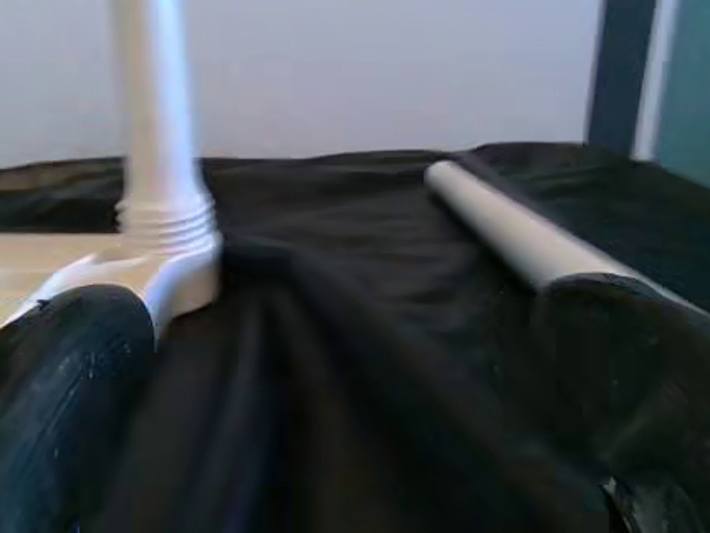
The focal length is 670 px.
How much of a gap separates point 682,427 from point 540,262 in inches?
11.19

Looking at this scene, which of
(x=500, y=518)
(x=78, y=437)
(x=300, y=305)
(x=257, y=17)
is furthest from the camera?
(x=257, y=17)

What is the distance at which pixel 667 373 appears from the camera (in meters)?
0.076

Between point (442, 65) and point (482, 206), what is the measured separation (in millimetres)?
356

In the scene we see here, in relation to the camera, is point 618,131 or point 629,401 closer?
point 629,401

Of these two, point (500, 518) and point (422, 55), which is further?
point (422, 55)

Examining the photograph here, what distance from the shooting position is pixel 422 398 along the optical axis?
0.799 feet

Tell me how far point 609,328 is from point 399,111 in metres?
0.699

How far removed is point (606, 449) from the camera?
0.283 feet

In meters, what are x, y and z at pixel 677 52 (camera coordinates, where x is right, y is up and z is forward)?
(0.384, 0.257, 0.820)

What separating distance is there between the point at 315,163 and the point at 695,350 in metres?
0.606

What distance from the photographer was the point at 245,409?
249 millimetres

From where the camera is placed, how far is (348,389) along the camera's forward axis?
0.255 meters

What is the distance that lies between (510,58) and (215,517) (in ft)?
2.265

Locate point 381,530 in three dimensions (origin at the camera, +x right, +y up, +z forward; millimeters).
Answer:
(7, -75, 192)

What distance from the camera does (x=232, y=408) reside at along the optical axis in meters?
0.249

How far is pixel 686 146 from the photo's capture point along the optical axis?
0.859 m

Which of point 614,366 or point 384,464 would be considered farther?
point 384,464

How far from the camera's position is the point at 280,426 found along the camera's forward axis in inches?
9.40

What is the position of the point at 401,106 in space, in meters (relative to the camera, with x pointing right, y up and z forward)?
(0.052, 0.182, 0.759)

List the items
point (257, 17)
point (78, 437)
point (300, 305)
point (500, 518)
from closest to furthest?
1. point (78, 437)
2. point (500, 518)
3. point (300, 305)
4. point (257, 17)

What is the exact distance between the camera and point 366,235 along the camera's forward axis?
0.464 m

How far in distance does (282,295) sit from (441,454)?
14.4 centimetres
